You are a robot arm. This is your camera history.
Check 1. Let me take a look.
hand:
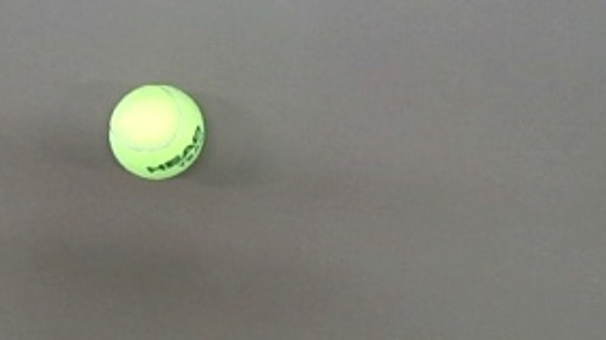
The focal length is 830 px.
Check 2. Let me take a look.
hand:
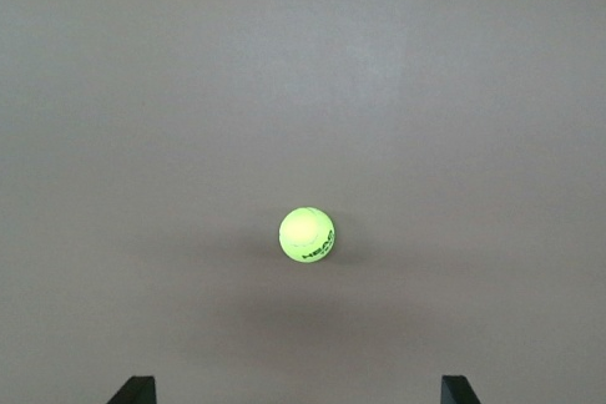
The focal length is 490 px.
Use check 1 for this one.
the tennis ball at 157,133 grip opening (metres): 0.065
